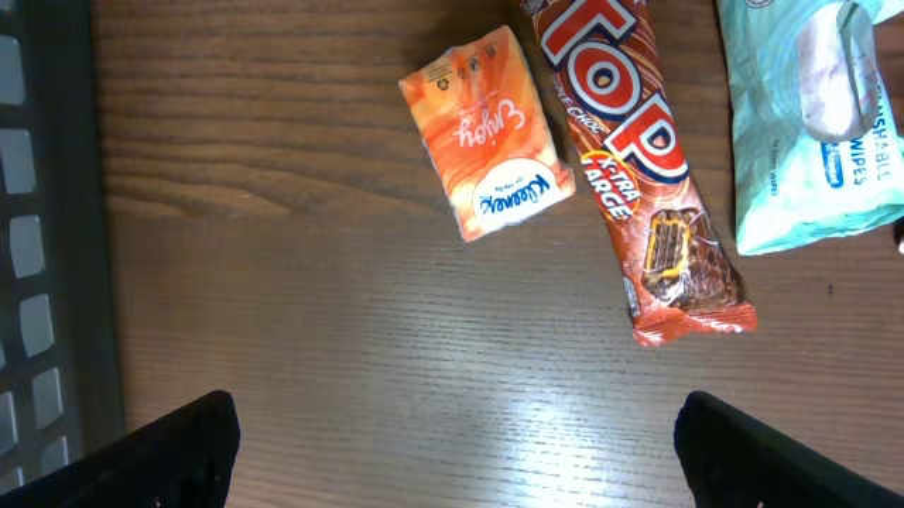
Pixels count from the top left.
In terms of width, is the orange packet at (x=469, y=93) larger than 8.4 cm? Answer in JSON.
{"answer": false}
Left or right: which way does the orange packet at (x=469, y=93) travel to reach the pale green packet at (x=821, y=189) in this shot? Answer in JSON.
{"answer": "right"}
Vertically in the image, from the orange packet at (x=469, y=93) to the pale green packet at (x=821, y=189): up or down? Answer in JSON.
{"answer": "down"}
